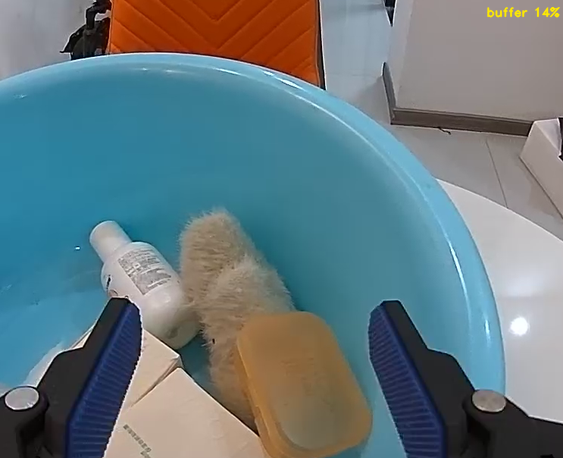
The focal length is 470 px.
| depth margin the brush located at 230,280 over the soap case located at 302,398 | 4 cm |
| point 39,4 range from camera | 134 cm |
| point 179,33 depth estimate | 83 cm |
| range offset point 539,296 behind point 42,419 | 20 cm |
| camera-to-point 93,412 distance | 8 cm |
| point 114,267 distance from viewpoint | 24 cm |
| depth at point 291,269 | 23 cm |
